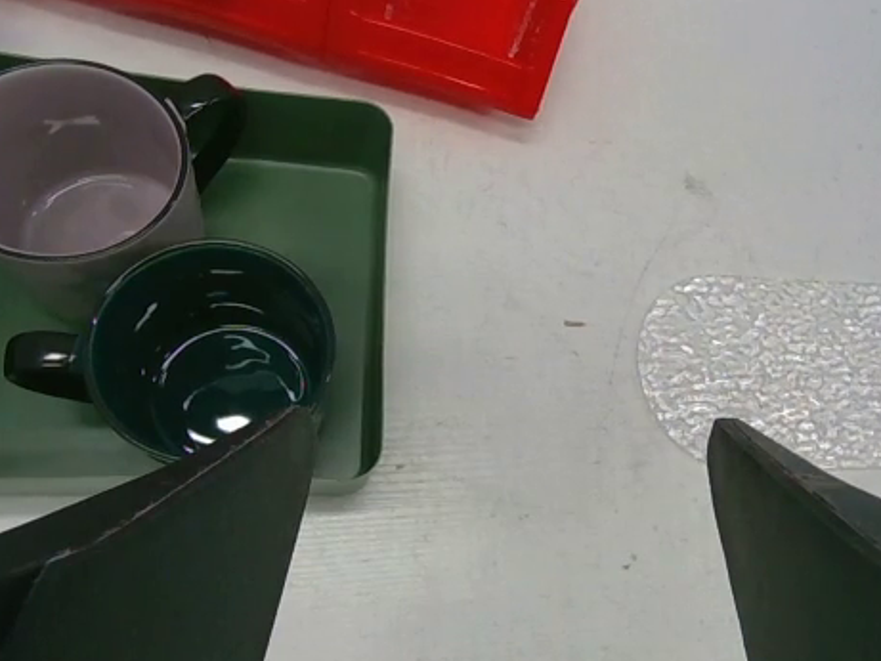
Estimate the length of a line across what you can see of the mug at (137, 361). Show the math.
Actual size ~ 12.1 cm
Edge pixels: (25, 389), (330, 315)
Size in pixels = sqrt((330 - 25)**2 + (389 - 315)**2) = 314 px
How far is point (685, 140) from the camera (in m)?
0.480
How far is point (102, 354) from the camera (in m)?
0.273
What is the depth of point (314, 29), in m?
0.387
